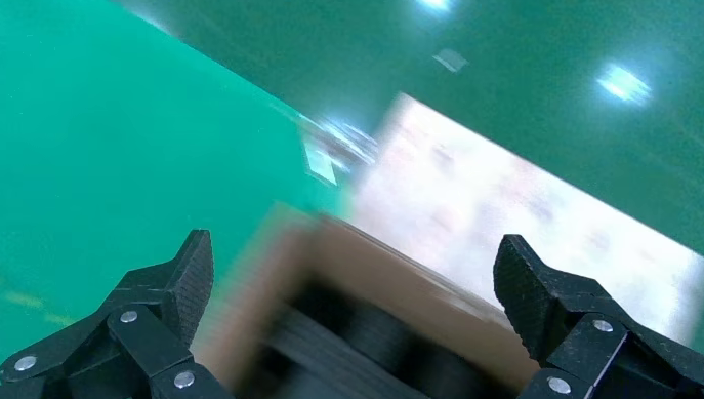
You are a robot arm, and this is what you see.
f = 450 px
Pixel 330,154 lies at roughly fifty centimetres from the camera.
Pixel 593,120 appears at a camera distance of fifty-three centimetres.
The distance from the camera to pixel 606,253 is forty-nine centimetres.
Straight-line distance, pixel 634,254 to pixel 330,154: thirty-five centimetres.
Relative to the camera, pixel 136,32 sits at a depth of fifty-two centimetres.
Pixel 428,241 is at a depth of forty-eight centimetres.
The distance from the camera to pixel 424,202 is forty-nine centimetres.
The distance separating pixel 606,253 and pixel 136,32 is roughly fifty-nine centimetres.
